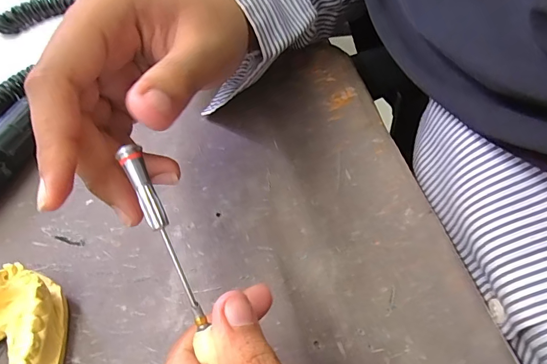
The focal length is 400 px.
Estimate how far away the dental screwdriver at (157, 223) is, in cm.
13.4
